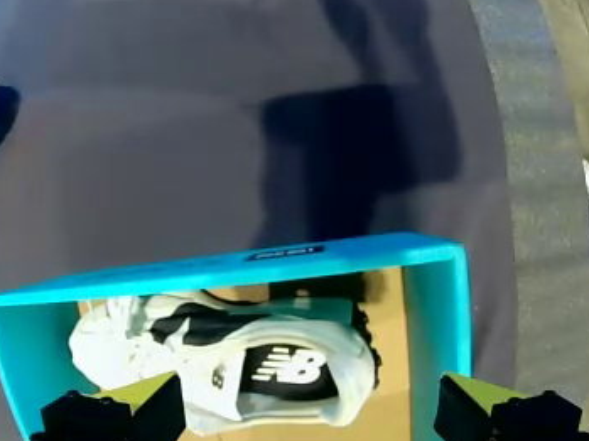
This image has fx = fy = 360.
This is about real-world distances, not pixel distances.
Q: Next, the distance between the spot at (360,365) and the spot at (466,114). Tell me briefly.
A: They're about 0.257 m apart.
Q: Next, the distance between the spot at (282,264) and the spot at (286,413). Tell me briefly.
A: They're about 0.128 m apart.
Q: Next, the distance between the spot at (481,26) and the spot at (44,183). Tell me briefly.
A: They're about 0.532 m apart.
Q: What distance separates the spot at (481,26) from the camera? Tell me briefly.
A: Depth: 0.313 m.
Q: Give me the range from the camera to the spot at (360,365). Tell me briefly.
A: It's about 0.225 m away.
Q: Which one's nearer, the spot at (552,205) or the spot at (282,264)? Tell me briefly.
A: The closer one is the spot at (282,264).
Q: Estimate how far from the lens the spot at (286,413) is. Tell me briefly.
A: 0.242 m.
